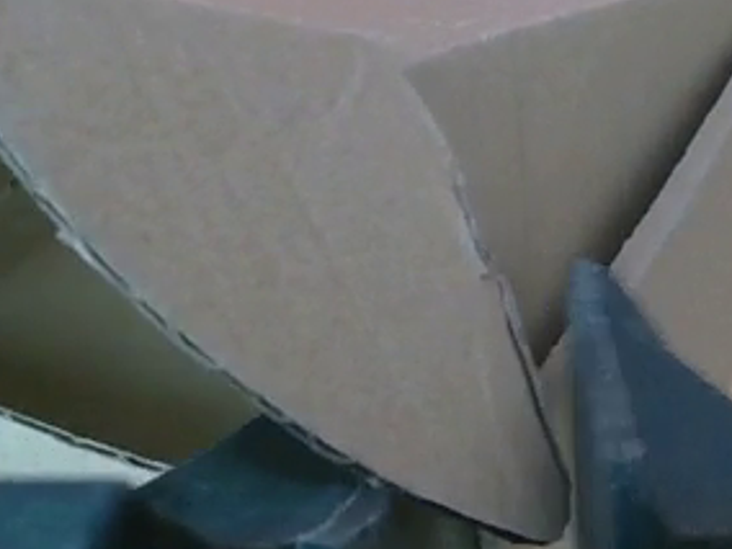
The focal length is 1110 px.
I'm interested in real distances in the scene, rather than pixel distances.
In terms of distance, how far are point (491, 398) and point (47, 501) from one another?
7.5 cm

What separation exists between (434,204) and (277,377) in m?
0.026

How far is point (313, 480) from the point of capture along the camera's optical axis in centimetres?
8.2

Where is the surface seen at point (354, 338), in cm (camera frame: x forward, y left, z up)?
(9.7, 0.1, -0.5)

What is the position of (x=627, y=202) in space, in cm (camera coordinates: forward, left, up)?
(16.1, -3.9, 1.1)

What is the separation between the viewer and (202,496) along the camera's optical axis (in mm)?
79

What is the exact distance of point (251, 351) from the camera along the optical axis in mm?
90

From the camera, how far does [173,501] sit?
7.7 centimetres

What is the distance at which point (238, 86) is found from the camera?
0.097 m

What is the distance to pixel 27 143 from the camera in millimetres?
83

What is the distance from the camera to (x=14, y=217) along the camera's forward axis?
0.377m

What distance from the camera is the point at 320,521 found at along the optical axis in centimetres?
7.0

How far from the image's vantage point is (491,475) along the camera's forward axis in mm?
107

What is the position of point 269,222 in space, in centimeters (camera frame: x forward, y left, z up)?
(9.4, 0.8, 0.4)
